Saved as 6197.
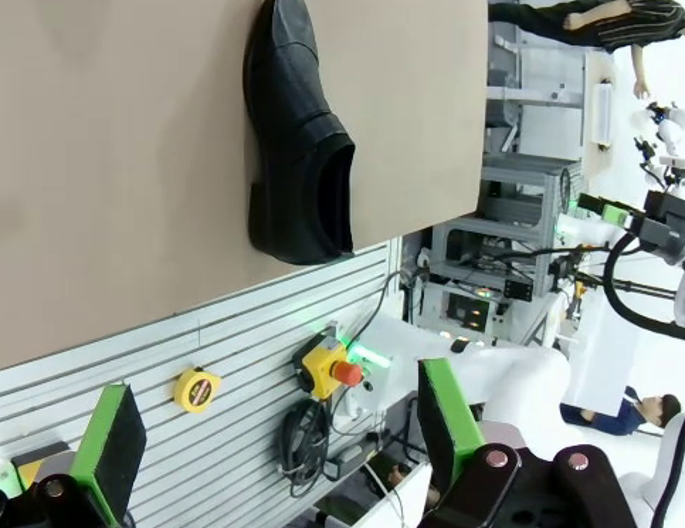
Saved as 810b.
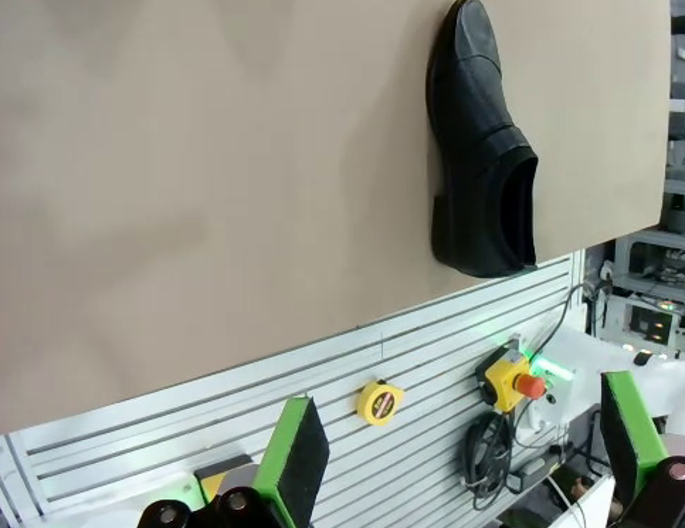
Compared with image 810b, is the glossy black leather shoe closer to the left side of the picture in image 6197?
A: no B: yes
B
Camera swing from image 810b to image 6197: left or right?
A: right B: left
A
